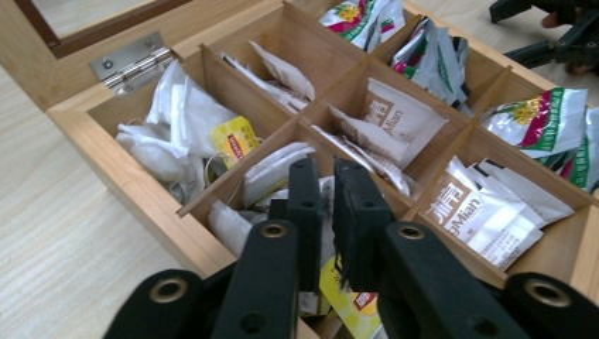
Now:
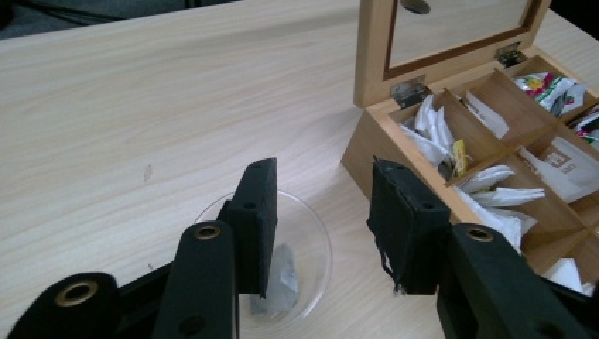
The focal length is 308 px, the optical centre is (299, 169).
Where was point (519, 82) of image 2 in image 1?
[330, 14]
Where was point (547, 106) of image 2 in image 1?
[362, 39]
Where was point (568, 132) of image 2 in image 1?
[385, 68]
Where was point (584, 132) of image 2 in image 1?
[404, 63]
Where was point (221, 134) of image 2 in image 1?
out of view
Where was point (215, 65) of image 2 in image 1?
out of view
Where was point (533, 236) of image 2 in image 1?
hidden
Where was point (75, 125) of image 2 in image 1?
out of view
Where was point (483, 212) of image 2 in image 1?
hidden
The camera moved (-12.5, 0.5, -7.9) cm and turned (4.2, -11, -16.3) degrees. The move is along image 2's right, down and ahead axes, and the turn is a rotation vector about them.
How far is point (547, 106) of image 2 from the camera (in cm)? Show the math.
Same point in image 1: (362, 39)
Lens distortion: small
Without the rotation = (362, 39) rotated by (-4.2, 11, 16.3) degrees = (457, 89)
Disparity in x = 457 - 547 = -90 px
Pixels from centre = 457 - 299 = 158 px
Depth = (focal length * move right - pixels from centre * move ahead) / disparity = (308 * (-12.5) - 158 * (-7.9)) / (-90) = (-3850 - (-1248.2)) / (-90) = -2601.8 / (-90) = 28.9 cm
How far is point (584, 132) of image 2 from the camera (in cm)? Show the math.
Same point in image 1: (404, 63)
Lens distortion: small
Without the rotation = (404, 63) rotated by (-4.2, 11, 16.3) degrees = (497, 123)
Disparity in x = 497 - 584 = -87 px
Pixels from centre = 497 - 299 = 198 px
Depth = (focal length * move right - pixels from centre * move ahead) / disparity = (308 * (-12.5) - 198 * (-7.9)) / (-87) = (-3850 - (-1564.2)) / (-87) = -2285.8 / (-87) = 26.3 cm
